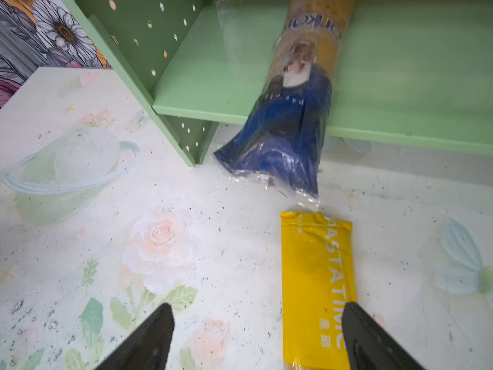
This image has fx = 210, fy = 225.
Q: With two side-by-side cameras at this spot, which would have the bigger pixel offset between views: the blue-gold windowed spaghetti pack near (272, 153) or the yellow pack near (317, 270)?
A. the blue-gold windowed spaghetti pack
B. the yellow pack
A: A. the blue-gold windowed spaghetti pack
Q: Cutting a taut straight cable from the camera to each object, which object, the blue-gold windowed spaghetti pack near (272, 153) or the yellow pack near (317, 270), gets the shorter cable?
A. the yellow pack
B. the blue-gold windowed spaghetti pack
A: B. the blue-gold windowed spaghetti pack
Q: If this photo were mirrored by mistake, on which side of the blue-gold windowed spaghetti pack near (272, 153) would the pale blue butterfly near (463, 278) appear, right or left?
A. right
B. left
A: B. left
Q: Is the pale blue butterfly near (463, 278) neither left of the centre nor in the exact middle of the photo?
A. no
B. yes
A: B. yes
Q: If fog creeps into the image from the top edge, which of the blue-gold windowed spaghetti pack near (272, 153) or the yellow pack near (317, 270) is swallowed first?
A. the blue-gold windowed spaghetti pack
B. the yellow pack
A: A. the blue-gold windowed spaghetti pack
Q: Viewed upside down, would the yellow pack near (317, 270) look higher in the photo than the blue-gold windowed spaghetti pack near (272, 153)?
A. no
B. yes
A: B. yes
